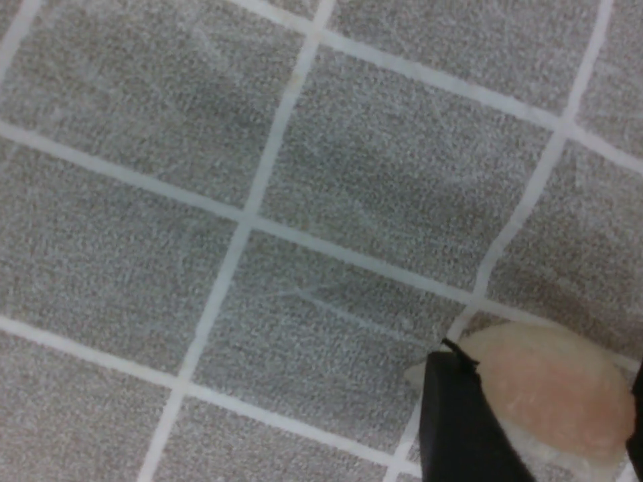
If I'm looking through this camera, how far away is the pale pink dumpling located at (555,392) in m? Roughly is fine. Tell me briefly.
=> 0.11 meters or so.
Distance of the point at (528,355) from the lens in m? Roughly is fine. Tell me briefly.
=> Looks like 0.11 meters.
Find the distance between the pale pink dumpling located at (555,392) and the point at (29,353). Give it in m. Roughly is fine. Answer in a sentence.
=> I'd say 0.10 meters.
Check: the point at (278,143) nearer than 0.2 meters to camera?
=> yes
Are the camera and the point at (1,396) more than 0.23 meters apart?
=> no
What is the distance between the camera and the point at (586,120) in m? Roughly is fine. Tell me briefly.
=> Roughly 0.11 meters from the viewpoint.
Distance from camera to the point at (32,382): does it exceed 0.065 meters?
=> yes
